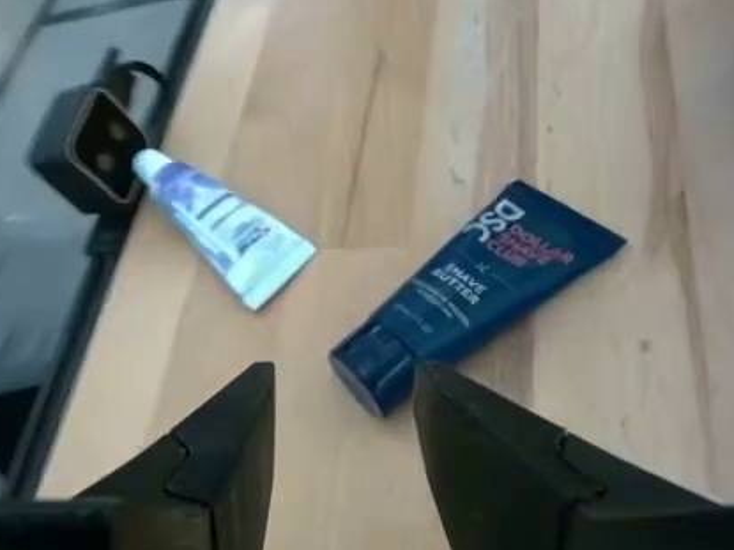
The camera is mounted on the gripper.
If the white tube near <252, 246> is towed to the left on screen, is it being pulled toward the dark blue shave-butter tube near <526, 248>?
no
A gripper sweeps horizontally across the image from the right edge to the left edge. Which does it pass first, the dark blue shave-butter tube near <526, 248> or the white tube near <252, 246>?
the dark blue shave-butter tube
